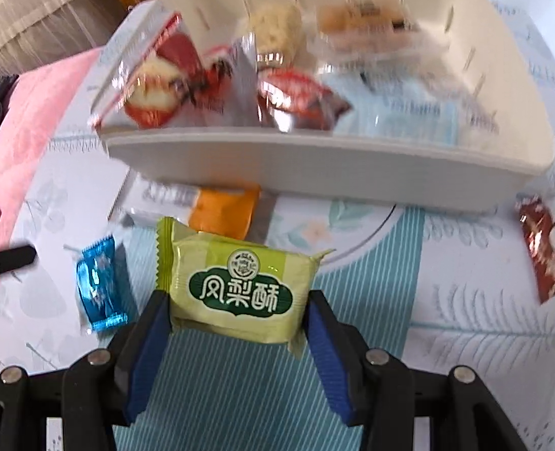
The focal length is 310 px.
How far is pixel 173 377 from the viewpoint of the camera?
0.204m

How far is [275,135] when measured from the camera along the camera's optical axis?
0.510 ft

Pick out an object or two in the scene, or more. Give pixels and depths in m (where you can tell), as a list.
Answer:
- red packet (543, 247)
- yellow-green pastry packet (241, 278): 0.112 m
- orange-and-white packet (226, 207): 0.222 m
- blue packet (99, 288): 0.208 m
- white bin (338, 171): 0.184 m

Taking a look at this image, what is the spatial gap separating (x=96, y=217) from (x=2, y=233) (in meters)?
0.437

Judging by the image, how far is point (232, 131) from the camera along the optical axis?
6.24 inches

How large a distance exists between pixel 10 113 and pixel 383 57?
0.972 metres

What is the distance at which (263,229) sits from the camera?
0.756ft

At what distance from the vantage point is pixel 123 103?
0.159 meters

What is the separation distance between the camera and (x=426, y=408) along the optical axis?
7.1 cm

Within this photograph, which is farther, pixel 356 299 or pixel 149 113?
pixel 356 299

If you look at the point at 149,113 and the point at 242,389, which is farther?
the point at 242,389

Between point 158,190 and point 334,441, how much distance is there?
231mm

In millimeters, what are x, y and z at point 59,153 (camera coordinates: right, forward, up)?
(-267, 308, 88)

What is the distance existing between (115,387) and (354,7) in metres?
0.293

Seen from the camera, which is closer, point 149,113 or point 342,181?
point 149,113

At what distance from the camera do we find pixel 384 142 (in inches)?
5.64

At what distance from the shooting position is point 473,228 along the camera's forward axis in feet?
0.664

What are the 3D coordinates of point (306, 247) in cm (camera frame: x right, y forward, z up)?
(2.0, 22.1, -1.5)
